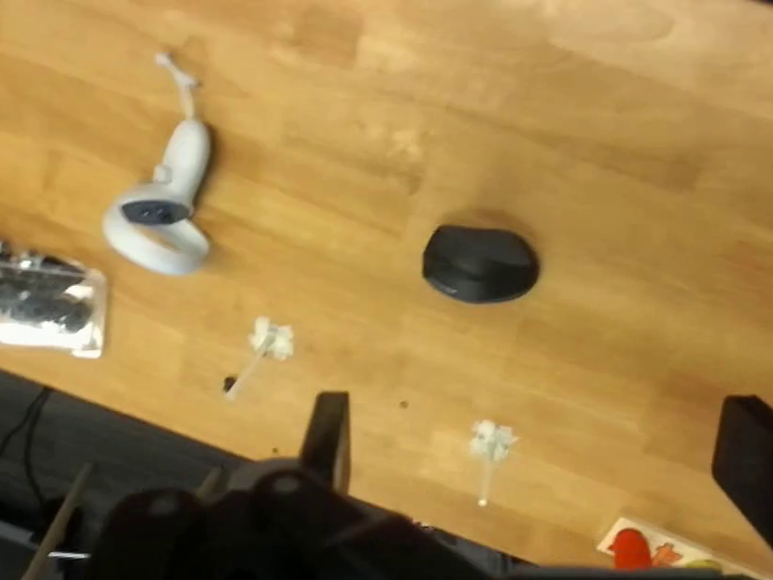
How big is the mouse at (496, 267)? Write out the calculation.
True size ≈ 10.3 cm
Edges: (423, 260), (538, 271)
Apparent size = sqrt((538 - 423)^2 + (271 - 260)^2) = 116 px
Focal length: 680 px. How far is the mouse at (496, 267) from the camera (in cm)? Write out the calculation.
Distance = focal length * true size / apparent size = 680 * 10.3 / 116 = 60.4 cm
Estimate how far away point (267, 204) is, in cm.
65.0
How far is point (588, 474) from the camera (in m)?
0.720
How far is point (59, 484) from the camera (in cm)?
209.5
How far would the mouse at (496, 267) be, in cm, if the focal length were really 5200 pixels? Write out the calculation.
Distance = focal length * true size / apparent size = 5200 * 10.3 / 116 = 461.7 cm
